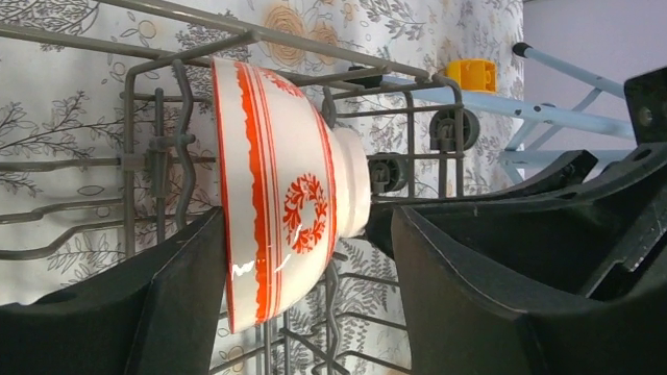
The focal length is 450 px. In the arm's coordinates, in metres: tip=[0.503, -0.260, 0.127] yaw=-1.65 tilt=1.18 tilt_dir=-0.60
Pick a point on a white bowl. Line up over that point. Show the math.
White bowl: at (294, 175)
Spot straight below the gripper: (297, 210)
Offset right in the image ≈ -0.001 m
Offset up in the image ≈ 0.012 m
Image right, in the arm's axes = (cos(yaw), sin(yaw)) = (cos(-1.65), sin(-1.65)) = (-0.079, -0.997)
Image up, in the arm's axes = (-sin(yaw), cos(yaw)) = (0.997, -0.079)
Move = offset right · image right + offset up · image up = -0.001 · (-0.079, -0.997) + 0.012 · (0.997, -0.079) = (0.012, 0.000) m
Target = tip + move = (0.503, -0.260) + (0.012, 0.000) = (0.515, -0.260) m
Distance to move = √(0.012² + 0.000²) = 0.012 m
Already lined up (within 0.02 m)? 0.012 < 0.02, so yes
